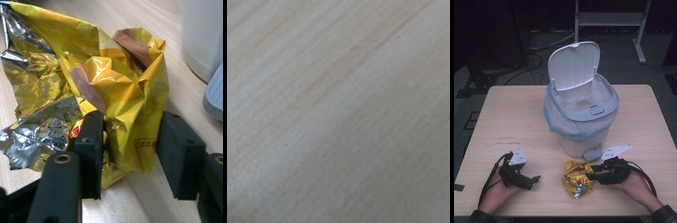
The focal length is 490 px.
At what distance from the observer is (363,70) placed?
12.5cm

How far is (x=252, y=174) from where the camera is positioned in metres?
0.116

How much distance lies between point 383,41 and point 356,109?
0.021 metres

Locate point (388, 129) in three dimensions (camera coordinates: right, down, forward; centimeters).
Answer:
(1.2, 0.4, 11.7)

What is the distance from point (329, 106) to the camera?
0.398ft

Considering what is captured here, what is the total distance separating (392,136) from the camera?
0.379ft

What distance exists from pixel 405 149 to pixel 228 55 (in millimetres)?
54

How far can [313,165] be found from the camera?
0.376 ft

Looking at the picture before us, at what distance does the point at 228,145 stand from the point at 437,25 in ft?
0.204

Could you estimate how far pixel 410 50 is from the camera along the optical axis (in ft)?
0.417

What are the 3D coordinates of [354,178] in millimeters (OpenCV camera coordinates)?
(4, 15, 111)

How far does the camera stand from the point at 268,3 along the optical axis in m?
0.140

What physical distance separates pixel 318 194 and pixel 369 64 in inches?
1.45

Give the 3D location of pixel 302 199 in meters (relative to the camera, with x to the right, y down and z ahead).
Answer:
(-0.008, 0.020, 0.111)

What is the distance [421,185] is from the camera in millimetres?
109

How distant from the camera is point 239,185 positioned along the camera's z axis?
115 millimetres
